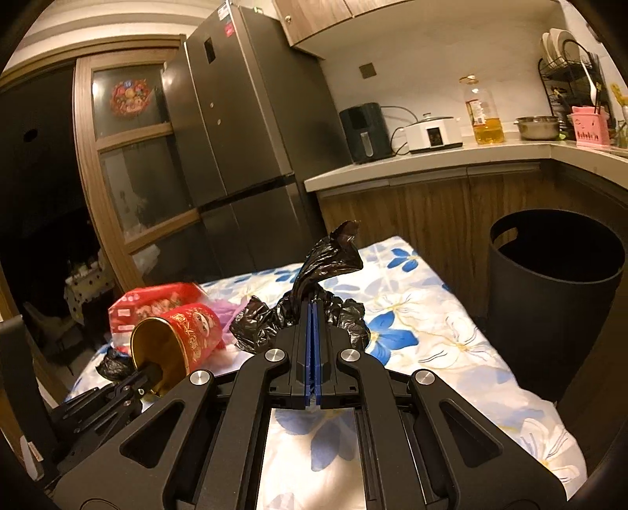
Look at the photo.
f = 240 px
1. So how far away from us is the point at [202, 381] in this picture?
[a] 2cm [b] 4cm [c] 6cm [d] 11cm
c
2. Estimate how far from the lens the point at [359, 271] is.
[a] 24cm [b] 46cm
b
3. What depth would a depth sensor at the camera report for the point at [387, 345]?
[a] 24cm [b] 46cm
a
4. The point at [437, 281] is how far from the camera?
[a] 34cm [b] 53cm
a
5. Looking at this photo, what's the depth of the point at [162, 223]?
[a] 67cm [b] 38cm [c] 22cm [d] 117cm
d
